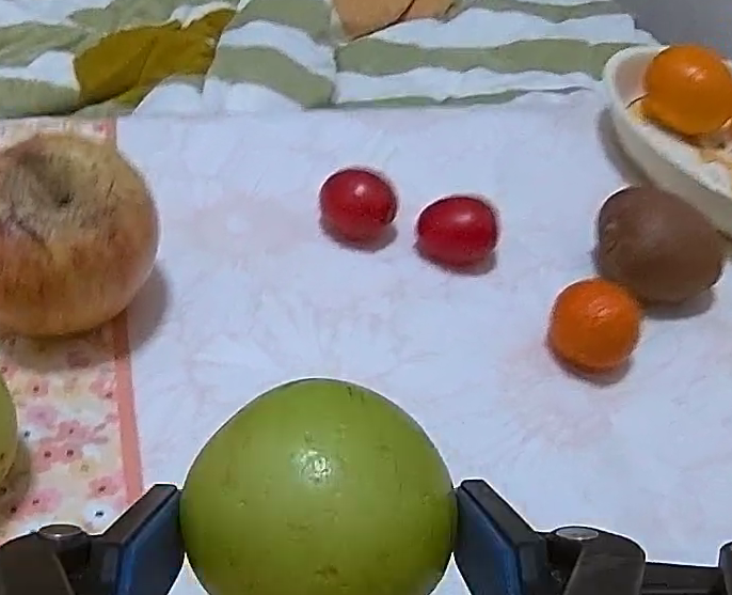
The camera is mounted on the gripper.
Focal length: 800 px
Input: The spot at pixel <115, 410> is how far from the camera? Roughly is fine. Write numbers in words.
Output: Twenty-five centimetres
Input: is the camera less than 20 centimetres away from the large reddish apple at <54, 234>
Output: No
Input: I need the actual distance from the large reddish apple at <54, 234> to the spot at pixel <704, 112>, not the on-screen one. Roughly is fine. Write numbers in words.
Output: Thirty-seven centimetres
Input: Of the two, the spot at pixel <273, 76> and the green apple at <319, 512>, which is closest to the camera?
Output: The green apple at <319, 512>
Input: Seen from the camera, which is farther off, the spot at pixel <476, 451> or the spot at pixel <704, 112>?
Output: The spot at pixel <704, 112>
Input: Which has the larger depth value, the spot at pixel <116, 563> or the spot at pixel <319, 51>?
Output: The spot at pixel <319, 51>
